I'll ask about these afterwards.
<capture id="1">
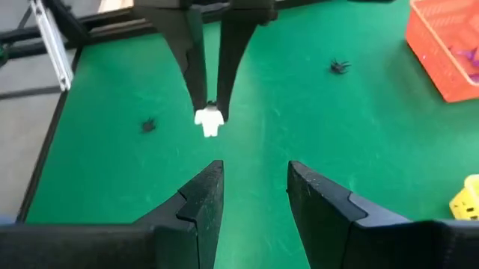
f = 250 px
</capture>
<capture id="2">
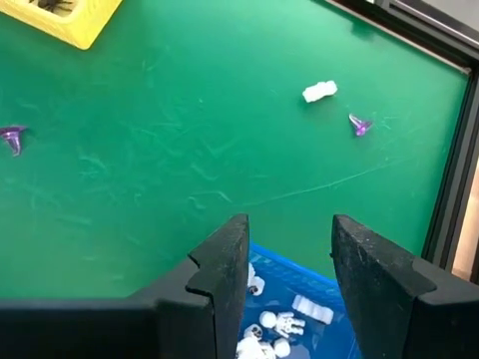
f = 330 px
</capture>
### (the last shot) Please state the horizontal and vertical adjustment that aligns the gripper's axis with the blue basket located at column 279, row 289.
left by 0.002 meters, then down by 0.120 meters

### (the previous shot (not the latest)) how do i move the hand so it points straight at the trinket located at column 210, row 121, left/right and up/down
left by 0.029 meters, then up by 0.007 meters

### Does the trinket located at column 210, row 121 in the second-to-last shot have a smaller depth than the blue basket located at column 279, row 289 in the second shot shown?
yes

